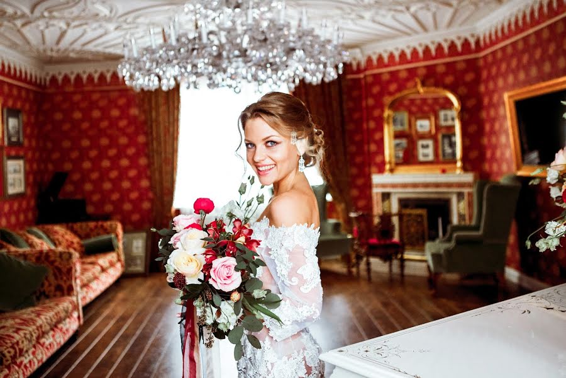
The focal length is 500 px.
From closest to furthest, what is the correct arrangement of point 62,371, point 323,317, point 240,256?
1. point 240,256
2. point 62,371
3. point 323,317

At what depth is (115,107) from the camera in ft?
25.4

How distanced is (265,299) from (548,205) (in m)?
4.86

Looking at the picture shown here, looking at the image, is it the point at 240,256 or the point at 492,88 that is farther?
the point at 492,88

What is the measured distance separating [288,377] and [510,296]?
454 centimetres

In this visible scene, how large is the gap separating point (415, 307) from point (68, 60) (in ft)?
19.8

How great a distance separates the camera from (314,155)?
1706mm

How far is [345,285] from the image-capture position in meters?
6.16

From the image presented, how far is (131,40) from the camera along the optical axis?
4652mm

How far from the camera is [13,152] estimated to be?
6770 mm

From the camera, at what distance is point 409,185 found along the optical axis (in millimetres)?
7078

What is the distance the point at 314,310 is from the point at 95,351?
10.8 feet

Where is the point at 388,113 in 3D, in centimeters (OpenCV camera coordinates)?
(155, -112, 732)

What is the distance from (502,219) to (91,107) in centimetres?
611

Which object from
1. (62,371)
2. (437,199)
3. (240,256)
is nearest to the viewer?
(240,256)

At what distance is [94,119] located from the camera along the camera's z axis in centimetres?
778

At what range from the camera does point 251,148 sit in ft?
5.29

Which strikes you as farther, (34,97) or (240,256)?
(34,97)

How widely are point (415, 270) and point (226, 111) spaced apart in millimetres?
3621

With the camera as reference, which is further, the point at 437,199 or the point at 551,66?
the point at 437,199

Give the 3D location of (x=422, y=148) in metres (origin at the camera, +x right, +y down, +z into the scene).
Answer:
(2.01, -0.58, 7.18)

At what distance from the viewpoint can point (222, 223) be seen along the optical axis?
1.40m

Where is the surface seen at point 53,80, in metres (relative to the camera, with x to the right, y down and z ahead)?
(-3.59, -1.69, 7.74)
